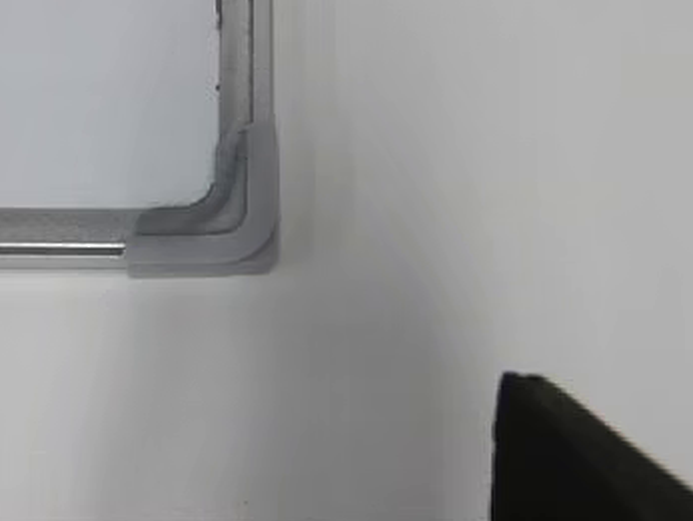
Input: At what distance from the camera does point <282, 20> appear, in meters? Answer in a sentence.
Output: I'd estimate 0.305 m.
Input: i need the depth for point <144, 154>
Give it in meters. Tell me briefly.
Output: About 0.279 m.
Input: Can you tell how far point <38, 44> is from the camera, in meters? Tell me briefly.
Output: 0.288 m from the camera.
